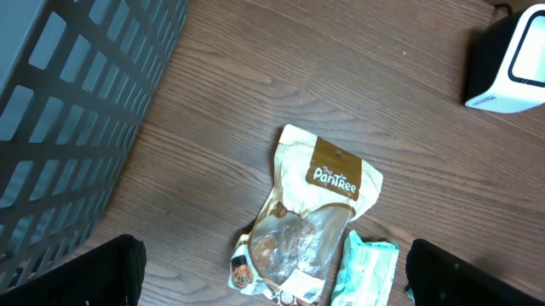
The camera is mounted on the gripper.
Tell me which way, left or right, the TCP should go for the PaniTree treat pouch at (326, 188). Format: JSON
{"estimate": "right"}
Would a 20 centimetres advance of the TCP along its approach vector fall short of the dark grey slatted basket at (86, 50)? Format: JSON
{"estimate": false}
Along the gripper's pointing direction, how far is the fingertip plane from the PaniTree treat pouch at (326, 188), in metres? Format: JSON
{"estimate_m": 0.209}
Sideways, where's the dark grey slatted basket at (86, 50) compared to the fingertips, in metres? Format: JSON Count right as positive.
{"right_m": -0.112}
